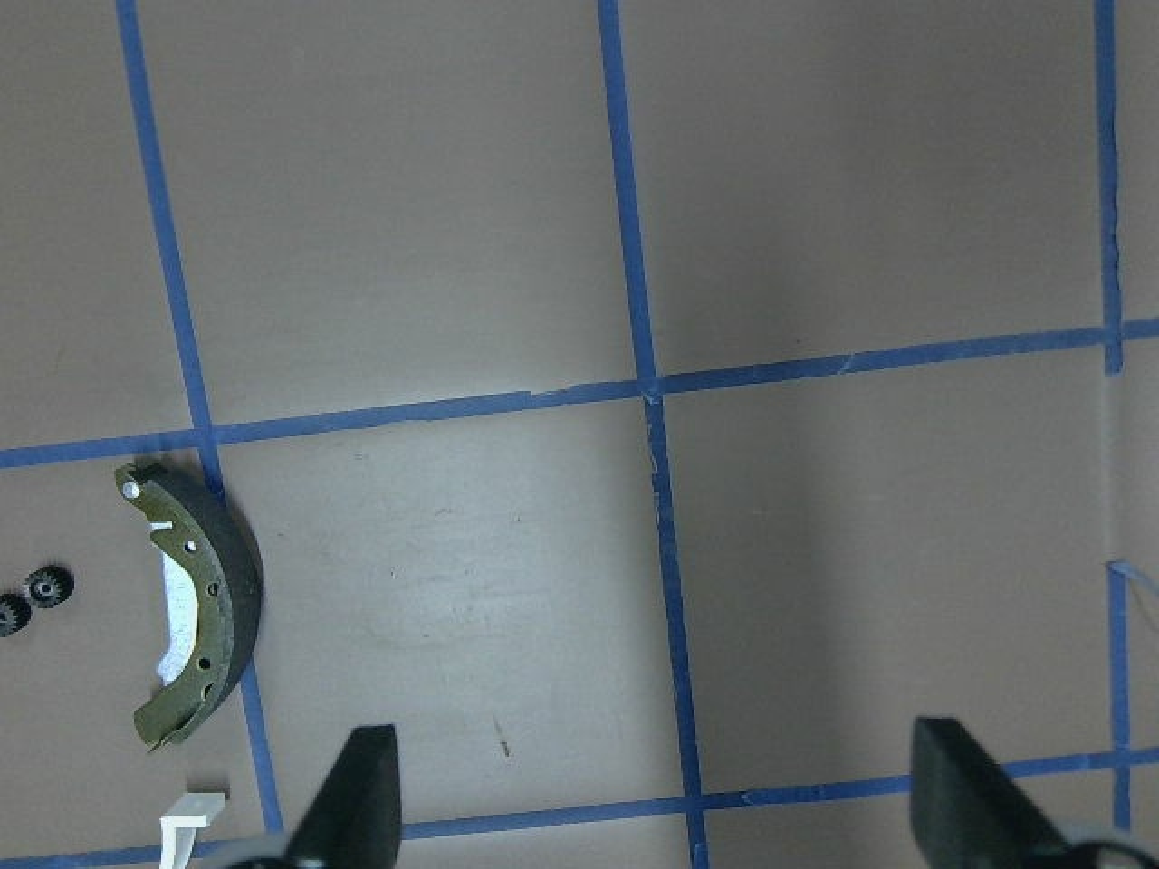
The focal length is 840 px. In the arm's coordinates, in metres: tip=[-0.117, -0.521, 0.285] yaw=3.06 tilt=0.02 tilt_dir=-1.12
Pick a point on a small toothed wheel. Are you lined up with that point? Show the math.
Small toothed wheel: pixel (49, 583)
Spot straight below the gripper: (616, 491)
Error right in the picture ~ -0.309 m
Error up in the picture ~ -0.044 m
Picture right, in the arm's axes = (cos(yaw), sin(yaw)) = (cos(3.06), sin(3.06)) = (-0.997, 0.082)
Picture up, in the arm's axes = (-sin(yaw), cos(yaw)) = (-0.082, -0.997)
Move = error right * picture right + error up * picture up = -0.309 * (-0.997, 0.082) + (-0.044) * (-0.082, -0.997) = (0.312, 0.019) m
Target = tip + move = (-0.117, -0.521) + (0.312, 0.019) = (0.195, -0.502) m
Distance to move = sqrt(0.312**2 + 0.019**2) = 0.313 m
Lined up (within 0.02 m)? 0.313 >= 0.02, so no
